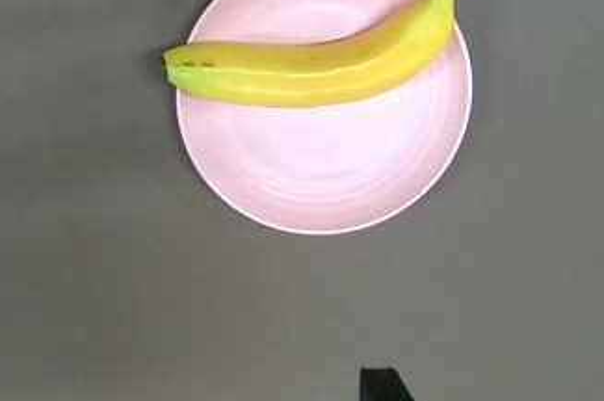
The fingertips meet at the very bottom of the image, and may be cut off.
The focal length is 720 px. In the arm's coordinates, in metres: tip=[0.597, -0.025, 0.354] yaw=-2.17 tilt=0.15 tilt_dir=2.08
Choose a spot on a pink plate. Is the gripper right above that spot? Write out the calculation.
Pink plate: at (322, 169)
Where the gripper would land: (205, 97)
Error right in the image ~ 0.082 m
Error up in the image ~ -0.063 m
Image right, in the arm's axes = (cos(yaw), sin(yaw)) = (cos(-2.17), sin(-2.17)) = (-0.564, -0.826)
Image up, in the arm's axes = (-sin(yaw), cos(yaw)) = (0.826, -0.564)
Move = error right * image right + error up * image up = 0.082 * (-0.564, -0.826) + (-0.063) * (0.826, -0.564) = (-0.098, -0.032) m
Target = tip + move = (0.597, -0.025) + (-0.098, -0.032) = (0.499, -0.057) m
Length of the move = sqrt((-0.098)**2 + (-0.032)**2) = 0.103 m
Lined up (within 0.02 m)? 0.103 >= 0.02, so no
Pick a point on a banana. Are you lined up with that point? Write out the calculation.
Banana: at (354, 67)
Where the gripper would land: (205, 97)
Error right in the image ~ 0.094 m
Error up in the image ~ 0.018 m
Image right, in the arm's axes = (cos(yaw), sin(yaw)) = (cos(-2.17), sin(-2.17)) = (-0.564, -0.826)
Image up, in the arm's axes = (-sin(yaw), cos(yaw)) = (0.826, -0.564)
Move = error right * image right + error up * image up = 0.094 * (-0.564, -0.826) + 0.018 * (0.826, -0.564) = (-0.038, -0.088) m
Target = tip + move = (0.597, -0.025) + (-0.038, -0.088) = (0.559, -0.113) m
Length of the move = sqrt((-0.038)**2 + (-0.088)**2) = 0.096 m
Lined up (within 0.02 m)? 0.096 >= 0.02, so no
